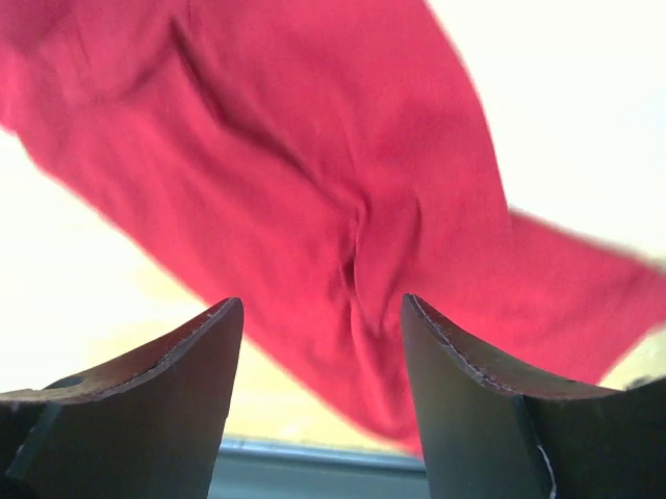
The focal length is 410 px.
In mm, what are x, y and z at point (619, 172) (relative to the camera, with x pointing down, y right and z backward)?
(-43, 152, -218)

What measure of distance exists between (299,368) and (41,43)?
269mm

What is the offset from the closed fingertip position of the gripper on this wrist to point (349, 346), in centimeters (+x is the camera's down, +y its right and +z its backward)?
(5.0, 1.6, -15.3)

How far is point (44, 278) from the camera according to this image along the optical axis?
33.2cm

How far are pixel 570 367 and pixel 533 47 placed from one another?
20.6 cm

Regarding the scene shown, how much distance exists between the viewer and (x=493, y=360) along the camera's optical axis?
0.283ft

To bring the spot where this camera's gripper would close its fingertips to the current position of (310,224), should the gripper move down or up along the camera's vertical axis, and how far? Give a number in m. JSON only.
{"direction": "up", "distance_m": 0.037}

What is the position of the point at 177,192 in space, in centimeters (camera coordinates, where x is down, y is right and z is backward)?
(-3.9, -10.3, -26.8)

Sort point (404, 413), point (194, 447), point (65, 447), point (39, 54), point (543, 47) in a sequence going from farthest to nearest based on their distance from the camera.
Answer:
point (404, 413)
point (39, 54)
point (543, 47)
point (194, 447)
point (65, 447)

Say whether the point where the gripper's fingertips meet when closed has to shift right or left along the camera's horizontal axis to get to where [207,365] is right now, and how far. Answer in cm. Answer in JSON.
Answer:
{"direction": "left", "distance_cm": 2.9}

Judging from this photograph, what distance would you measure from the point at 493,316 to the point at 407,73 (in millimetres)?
163

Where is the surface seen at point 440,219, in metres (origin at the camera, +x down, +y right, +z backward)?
(-0.020, 0.064, -0.247)

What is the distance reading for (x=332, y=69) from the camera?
0.720ft

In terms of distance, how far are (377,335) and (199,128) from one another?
7.10 inches

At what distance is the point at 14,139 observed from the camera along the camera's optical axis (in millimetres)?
275

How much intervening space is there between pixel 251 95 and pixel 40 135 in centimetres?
15.2

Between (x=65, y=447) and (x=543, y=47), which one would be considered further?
(x=543, y=47)

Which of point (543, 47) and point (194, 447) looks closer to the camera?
point (194, 447)

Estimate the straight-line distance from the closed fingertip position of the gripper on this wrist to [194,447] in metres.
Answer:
0.064

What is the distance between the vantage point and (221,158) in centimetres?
25.2

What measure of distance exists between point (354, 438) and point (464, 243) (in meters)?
0.206

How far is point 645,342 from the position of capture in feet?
0.860

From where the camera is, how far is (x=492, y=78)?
0.685 ft

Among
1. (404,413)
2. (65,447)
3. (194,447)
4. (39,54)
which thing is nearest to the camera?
(65,447)

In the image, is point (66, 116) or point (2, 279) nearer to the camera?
point (66, 116)

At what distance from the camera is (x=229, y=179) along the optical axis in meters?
0.258

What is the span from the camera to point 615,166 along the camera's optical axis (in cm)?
21.7
